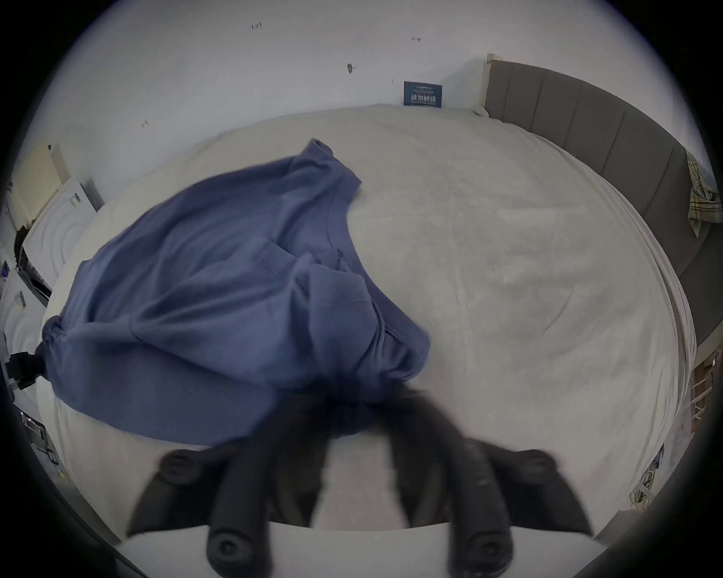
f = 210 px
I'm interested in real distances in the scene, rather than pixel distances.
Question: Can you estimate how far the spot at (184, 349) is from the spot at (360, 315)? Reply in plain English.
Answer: roughly 12 cm

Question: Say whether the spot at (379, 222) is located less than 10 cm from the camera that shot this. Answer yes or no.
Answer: no

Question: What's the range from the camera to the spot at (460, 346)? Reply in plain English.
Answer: Depth: 12 cm.

